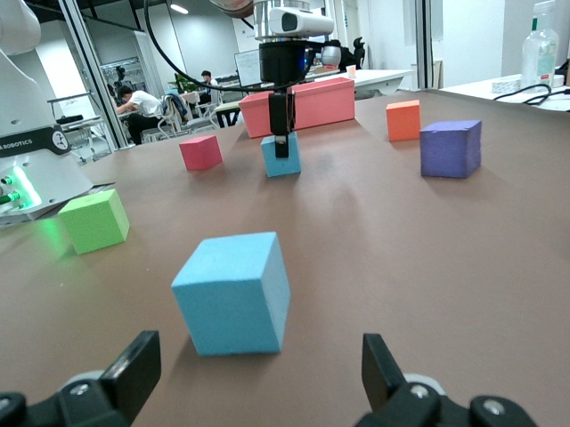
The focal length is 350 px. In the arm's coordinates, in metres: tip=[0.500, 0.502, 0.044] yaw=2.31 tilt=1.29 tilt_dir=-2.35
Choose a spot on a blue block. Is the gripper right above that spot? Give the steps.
Blue block: at (230, 289)
Going straight down, the gripper lands at: (286, 414)
Error right in the picture ≈ -0.023 m
Error up in the picture ≈ 0.048 m
Picture right, in the arm's axes = (cos(yaw), sin(yaw)) = (cos(2.31), sin(2.31)) = (-0.674, 0.739)
Picture up, in the arm's axes = (-sin(yaw), cos(yaw)) = (-0.739, -0.674)
Move = error right × picture right + error up × picture up = -0.023 × (-0.674, 0.739) + 0.048 × (-0.739, -0.674) = (-0.020, -0.049) m
Target = tip + move = (0.500, 0.502) + (-0.020, -0.049) = (0.480, 0.453) m
Length of the move = √((-0.020)² + (-0.049)²) = 0.053 m
Lined up (within 0.02 m)? 0.053 ≥ 0.02, so no
